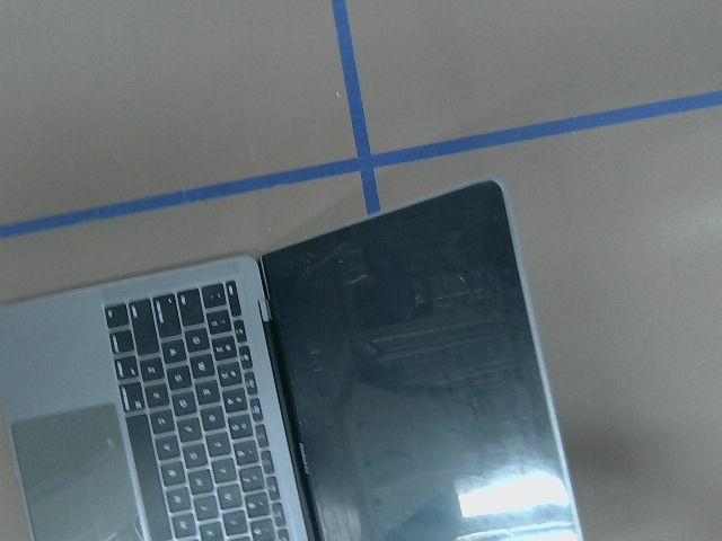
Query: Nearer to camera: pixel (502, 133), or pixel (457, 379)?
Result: Pixel (457, 379).
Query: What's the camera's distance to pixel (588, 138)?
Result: 37.0 cm.
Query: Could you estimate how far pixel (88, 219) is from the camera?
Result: 40.0 cm.
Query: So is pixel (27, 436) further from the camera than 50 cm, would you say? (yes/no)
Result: No.
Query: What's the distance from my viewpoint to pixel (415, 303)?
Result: 27.2 cm.
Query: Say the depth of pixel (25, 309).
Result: 39.9 cm.
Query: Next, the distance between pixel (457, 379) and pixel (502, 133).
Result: 19.8 cm.
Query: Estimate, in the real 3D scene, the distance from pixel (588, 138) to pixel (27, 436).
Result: 47.1 cm.
